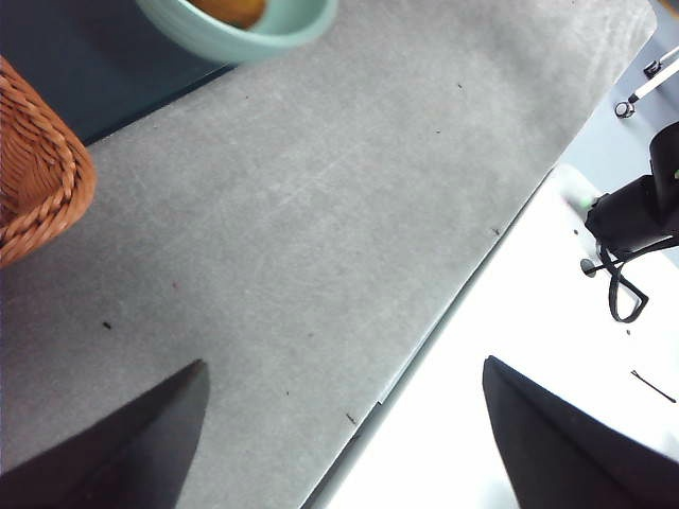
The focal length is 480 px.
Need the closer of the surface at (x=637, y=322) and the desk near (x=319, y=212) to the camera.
The desk near (x=319, y=212) is in front.

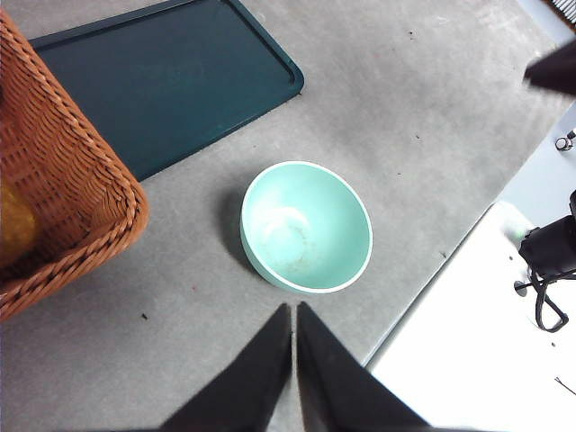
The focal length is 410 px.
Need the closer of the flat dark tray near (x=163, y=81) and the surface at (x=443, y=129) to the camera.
The flat dark tray near (x=163, y=81) is in front.

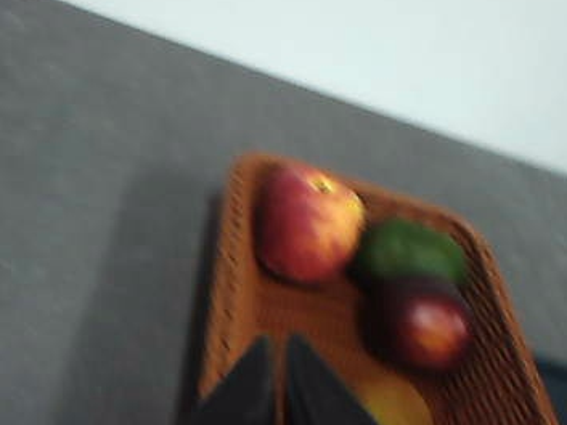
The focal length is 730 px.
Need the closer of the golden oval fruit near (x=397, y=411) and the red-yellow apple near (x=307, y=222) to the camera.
The golden oval fruit is in front.

